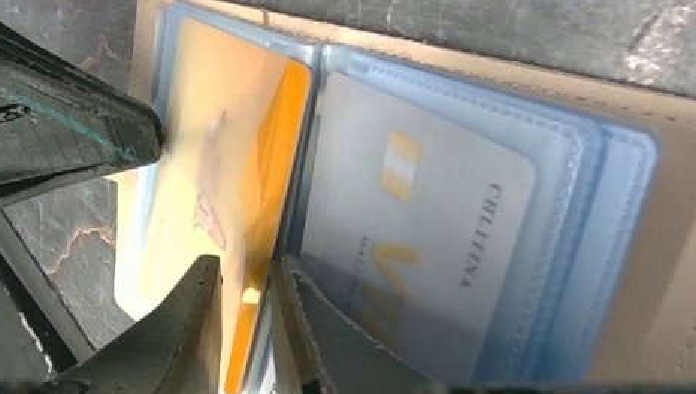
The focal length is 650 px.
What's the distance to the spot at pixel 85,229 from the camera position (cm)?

22.9 centimetres

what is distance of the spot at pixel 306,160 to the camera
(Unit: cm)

13.9 centimetres

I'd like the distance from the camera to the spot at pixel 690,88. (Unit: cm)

9.6 centimetres

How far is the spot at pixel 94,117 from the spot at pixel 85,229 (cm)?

8.3 centimetres

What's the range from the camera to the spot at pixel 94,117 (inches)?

6.3 inches

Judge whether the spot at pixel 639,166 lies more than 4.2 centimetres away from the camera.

Yes

